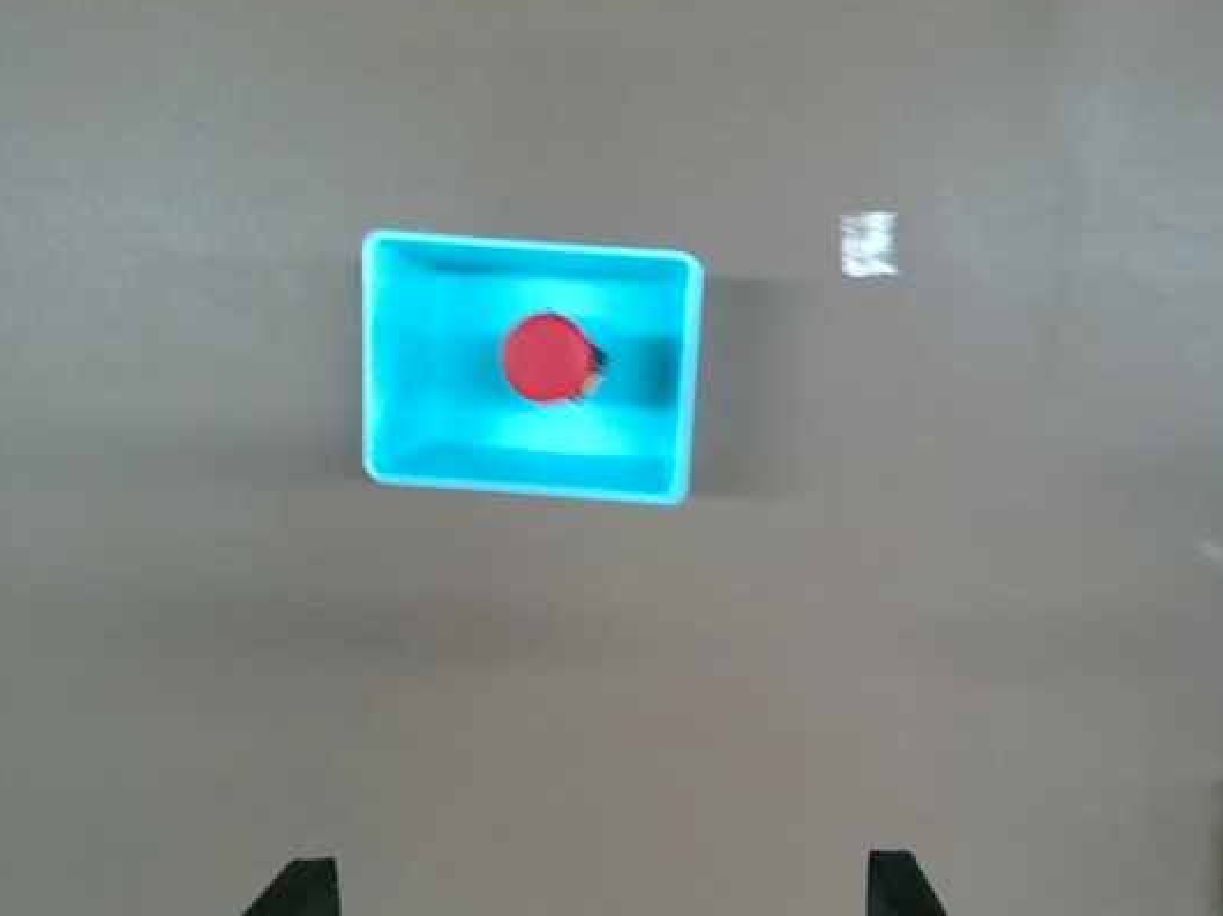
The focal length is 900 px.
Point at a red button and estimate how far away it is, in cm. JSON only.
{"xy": [545, 358], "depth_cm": 38.0}
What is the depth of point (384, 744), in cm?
50.8
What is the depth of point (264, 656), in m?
0.499
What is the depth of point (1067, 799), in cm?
50.5
